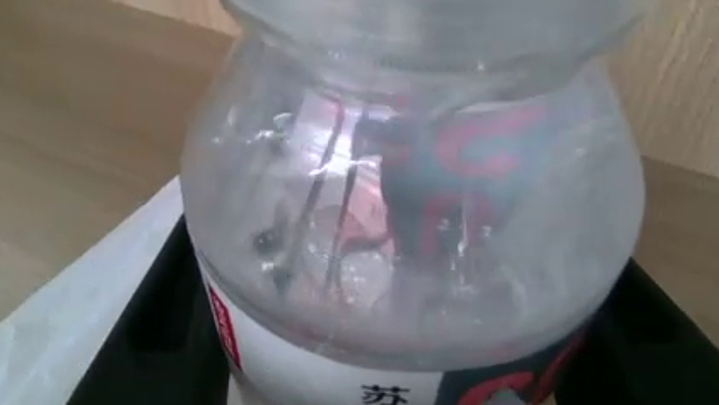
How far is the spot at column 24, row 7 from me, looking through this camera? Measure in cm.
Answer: 59.2 centimeters.
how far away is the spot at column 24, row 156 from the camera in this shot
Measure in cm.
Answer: 42.9 centimeters.
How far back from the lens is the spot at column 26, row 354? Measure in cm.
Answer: 16.7 centimeters.
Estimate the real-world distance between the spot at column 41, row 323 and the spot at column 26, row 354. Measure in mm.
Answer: 11 millimeters.
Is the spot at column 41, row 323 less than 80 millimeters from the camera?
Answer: No.
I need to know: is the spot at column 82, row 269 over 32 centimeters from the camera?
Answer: No.
